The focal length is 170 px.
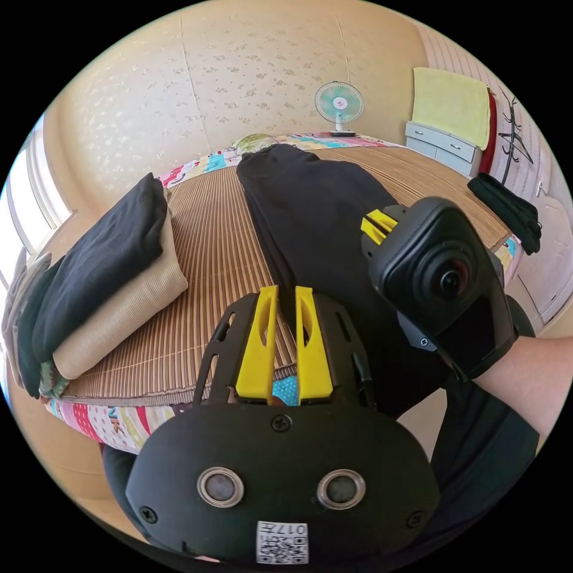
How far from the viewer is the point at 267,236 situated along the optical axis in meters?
0.29

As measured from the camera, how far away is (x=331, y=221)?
283 millimetres

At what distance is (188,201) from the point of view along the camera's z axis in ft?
1.77

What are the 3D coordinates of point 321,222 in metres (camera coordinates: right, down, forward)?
(0.061, -0.128, 0.286)

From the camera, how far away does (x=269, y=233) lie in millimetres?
297

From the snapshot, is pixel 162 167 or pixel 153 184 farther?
pixel 162 167

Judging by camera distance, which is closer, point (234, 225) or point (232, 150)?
point (234, 225)

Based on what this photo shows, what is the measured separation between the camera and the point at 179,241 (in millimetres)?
366

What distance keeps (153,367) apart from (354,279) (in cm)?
31.1

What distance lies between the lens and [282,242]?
0.897 feet

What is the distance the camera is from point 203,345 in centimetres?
19.8

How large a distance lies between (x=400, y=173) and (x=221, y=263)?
760 millimetres

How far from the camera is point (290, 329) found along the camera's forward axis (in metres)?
0.20

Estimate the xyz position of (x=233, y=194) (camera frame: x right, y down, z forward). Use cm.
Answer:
(-18.7, -33.8, 49.9)

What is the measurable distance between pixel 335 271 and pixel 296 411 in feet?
0.66

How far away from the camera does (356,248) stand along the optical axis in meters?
0.24

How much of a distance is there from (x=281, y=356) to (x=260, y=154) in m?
0.82

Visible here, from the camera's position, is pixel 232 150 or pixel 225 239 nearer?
pixel 225 239

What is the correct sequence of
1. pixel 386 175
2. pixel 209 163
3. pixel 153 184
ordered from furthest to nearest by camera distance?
pixel 209 163 → pixel 386 175 → pixel 153 184

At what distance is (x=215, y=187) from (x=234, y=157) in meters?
0.74

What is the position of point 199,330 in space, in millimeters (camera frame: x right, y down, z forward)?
(-122, 51, 211)

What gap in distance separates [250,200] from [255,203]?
1.59 inches

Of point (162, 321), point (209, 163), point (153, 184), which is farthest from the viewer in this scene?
point (209, 163)
